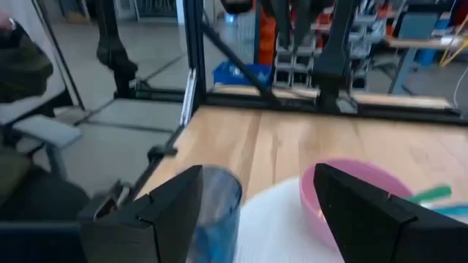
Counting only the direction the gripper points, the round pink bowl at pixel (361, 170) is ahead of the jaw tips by 0.224 m.
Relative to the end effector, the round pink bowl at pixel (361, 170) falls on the right.
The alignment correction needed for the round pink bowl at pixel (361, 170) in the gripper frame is 0.184 m to the right and 0.127 m down.
